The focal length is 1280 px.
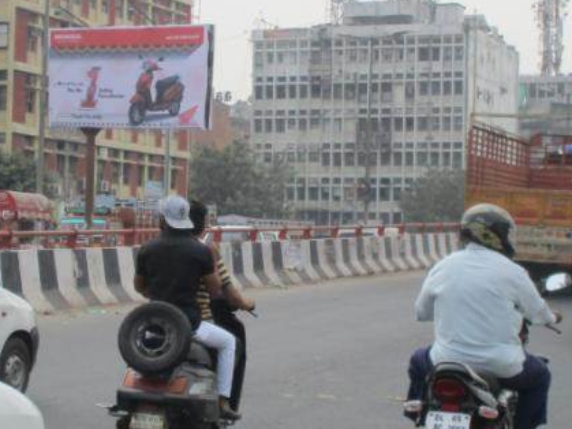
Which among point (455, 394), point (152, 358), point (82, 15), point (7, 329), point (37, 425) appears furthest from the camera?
point (82, 15)

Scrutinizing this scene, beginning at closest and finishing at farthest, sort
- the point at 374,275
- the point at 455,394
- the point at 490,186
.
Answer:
the point at 455,394 → the point at 490,186 → the point at 374,275

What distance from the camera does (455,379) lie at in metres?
6.40

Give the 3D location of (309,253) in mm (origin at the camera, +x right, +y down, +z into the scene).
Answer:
(512, 864, 28393)

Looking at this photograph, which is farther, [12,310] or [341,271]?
[341,271]

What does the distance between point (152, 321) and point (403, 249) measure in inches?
1044

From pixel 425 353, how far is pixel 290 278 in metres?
19.9

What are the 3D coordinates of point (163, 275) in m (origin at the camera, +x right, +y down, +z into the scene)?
(-0.78, 0.39, 8.14)

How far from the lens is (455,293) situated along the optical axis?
6840 millimetres

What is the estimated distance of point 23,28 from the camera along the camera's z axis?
67398 millimetres

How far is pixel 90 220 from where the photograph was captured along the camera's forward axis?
108ft

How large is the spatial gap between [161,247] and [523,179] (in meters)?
20.9

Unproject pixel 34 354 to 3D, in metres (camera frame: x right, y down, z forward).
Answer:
(-2.18, 1.21, 11.03)

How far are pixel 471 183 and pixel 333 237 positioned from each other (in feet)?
18.0

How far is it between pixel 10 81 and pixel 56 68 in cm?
3227

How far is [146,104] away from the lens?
114ft

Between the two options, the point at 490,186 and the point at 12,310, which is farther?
the point at 490,186

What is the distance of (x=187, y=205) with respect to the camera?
8456 mm

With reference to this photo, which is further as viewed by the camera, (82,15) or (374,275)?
(82,15)

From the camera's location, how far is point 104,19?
72977 mm

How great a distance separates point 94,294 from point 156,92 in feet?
50.2

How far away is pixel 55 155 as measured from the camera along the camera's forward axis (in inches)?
2735

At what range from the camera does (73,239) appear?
2132 centimetres
